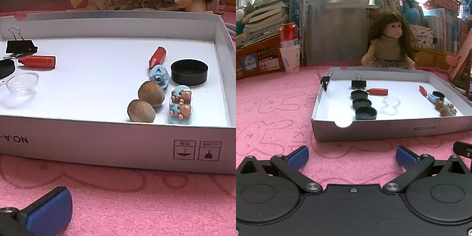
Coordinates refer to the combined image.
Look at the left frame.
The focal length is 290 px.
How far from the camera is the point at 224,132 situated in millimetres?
151

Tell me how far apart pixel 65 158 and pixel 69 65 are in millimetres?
146

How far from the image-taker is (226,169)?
0.17 metres

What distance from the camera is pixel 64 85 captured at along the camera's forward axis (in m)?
0.27

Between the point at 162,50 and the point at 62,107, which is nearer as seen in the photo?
the point at 62,107

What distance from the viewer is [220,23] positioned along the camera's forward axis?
31.5cm

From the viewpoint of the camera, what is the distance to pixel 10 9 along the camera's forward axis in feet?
1.80

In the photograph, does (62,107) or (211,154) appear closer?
(211,154)

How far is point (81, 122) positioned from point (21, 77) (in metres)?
0.16

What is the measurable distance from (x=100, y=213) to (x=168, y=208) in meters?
0.04

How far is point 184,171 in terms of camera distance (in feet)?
0.58

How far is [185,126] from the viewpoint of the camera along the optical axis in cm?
15.4

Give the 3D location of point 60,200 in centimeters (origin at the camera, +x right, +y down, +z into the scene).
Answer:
(-2.6, 3.6, 12.6)

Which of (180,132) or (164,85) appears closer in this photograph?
(180,132)

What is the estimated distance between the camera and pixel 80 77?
0.28 meters

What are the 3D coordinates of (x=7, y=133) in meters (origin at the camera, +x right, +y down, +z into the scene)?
(-0.072, 0.010, 0.184)

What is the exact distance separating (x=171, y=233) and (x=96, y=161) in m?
0.06
